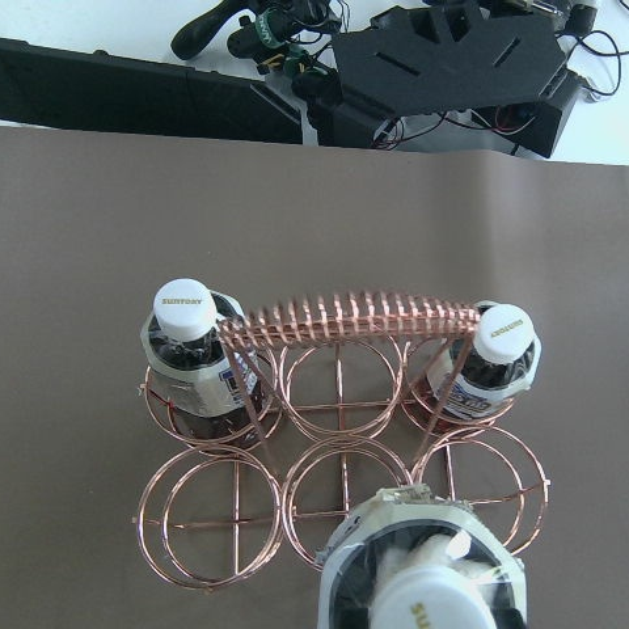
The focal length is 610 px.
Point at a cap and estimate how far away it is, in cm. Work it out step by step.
Position in the image: (184, 304)
Opposite edges: (173, 280), (196, 338)
Span in pixels = sqrt((196 - 173)^2 + (338 - 280)^2) = 62 px
True span: about 3.3 cm
Depth = focal length * true span / span in pixels = 610 * 3.3 / 62 = 32.5 cm
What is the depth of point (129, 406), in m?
0.513
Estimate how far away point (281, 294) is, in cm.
56.0
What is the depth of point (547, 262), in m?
0.591
